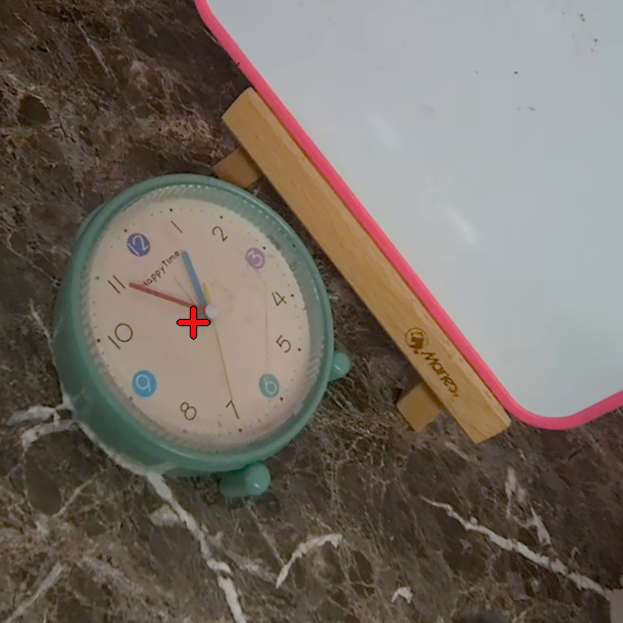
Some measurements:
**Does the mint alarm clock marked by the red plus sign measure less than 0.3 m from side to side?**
Yes

